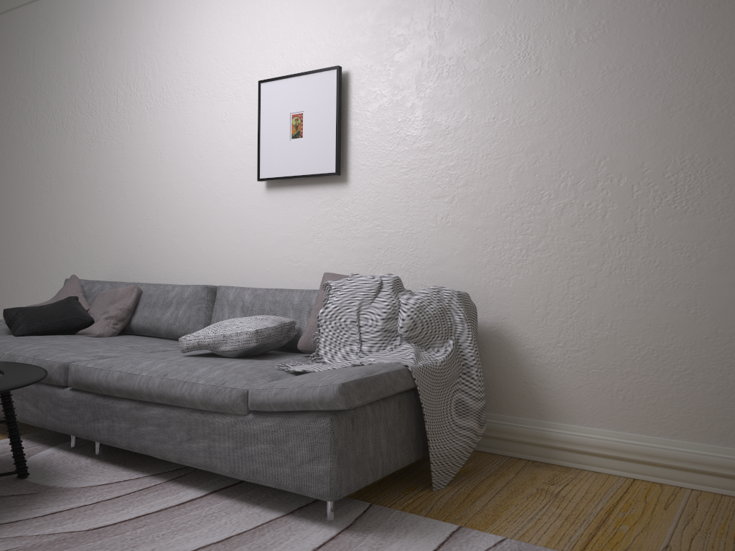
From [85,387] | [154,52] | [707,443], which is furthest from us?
[154,52]

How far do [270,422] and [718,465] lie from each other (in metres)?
1.70

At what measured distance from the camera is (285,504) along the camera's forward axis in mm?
2267

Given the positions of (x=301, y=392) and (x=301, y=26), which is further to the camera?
(x=301, y=26)

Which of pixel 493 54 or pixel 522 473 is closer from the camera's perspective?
pixel 522 473

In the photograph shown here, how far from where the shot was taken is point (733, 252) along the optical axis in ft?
8.00

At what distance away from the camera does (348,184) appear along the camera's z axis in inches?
134

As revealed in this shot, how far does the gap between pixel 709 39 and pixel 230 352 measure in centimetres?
233

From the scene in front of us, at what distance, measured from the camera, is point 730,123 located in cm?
244

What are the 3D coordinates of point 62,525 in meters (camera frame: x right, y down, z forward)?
(-1.07, 0.81, 2.07)

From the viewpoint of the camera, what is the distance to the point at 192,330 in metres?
3.49

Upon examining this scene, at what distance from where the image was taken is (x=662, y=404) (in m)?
2.58

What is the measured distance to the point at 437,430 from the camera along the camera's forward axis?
247 centimetres

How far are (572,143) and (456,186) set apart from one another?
1.89 feet

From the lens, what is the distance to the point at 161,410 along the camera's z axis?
2.46 meters

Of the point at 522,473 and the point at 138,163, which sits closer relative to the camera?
the point at 522,473

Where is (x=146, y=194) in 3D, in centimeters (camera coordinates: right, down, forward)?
(-167, -55, 429)

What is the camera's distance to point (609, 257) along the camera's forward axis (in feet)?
8.81

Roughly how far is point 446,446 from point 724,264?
1.29m

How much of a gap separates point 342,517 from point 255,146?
234 centimetres

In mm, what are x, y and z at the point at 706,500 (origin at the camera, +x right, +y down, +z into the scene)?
(1179, 843, 2390)

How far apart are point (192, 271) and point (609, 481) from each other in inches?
108

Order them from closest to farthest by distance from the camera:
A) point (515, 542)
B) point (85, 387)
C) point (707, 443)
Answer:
point (515, 542) < point (707, 443) < point (85, 387)
